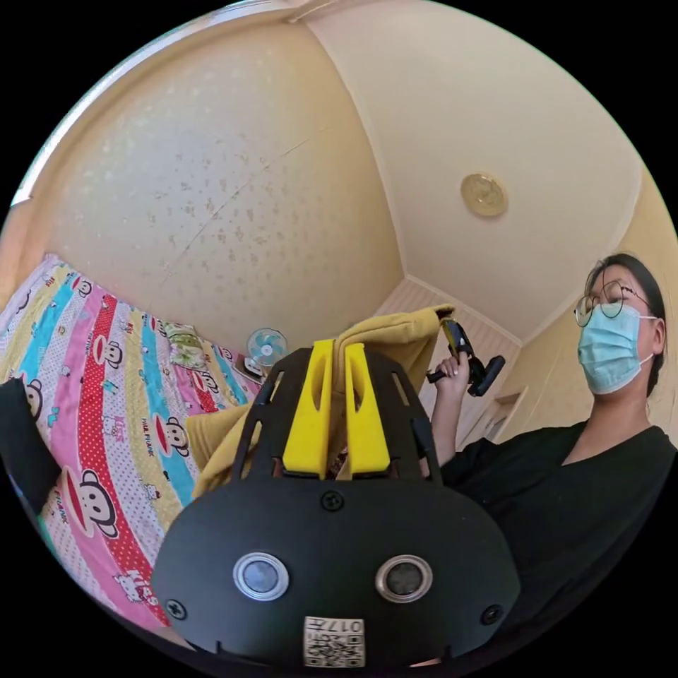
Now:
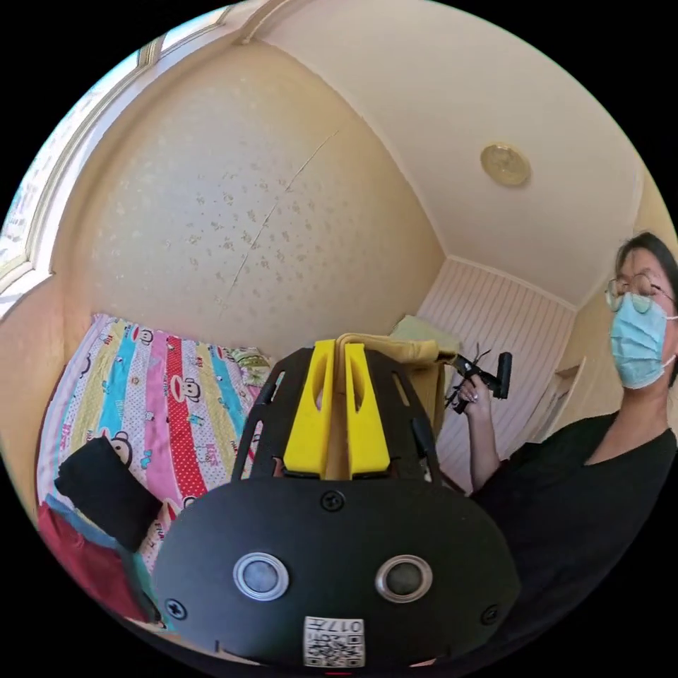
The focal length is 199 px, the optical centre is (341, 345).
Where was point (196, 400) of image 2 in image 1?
[116, 366]
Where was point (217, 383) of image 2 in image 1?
[141, 354]
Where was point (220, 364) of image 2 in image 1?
[150, 335]
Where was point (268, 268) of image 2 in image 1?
[223, 242]
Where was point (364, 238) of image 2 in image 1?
[328, 237]
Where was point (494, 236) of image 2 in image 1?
[455, 264]
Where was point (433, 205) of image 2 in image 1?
[404, 222]
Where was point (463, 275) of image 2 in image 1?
[418, 296]
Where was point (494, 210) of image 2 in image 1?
[461, 238]
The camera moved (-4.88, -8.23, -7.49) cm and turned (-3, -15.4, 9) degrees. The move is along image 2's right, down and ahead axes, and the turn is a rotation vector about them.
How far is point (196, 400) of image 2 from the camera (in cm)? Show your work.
Match in image 1: (116, 366)
Lens distortion: too large to triangulate
Depth: about 84.0 cm
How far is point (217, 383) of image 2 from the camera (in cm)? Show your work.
Match in image 1: (141, 354)
Lens distortion: too large to triangulate
Depth: about 104.4 cm
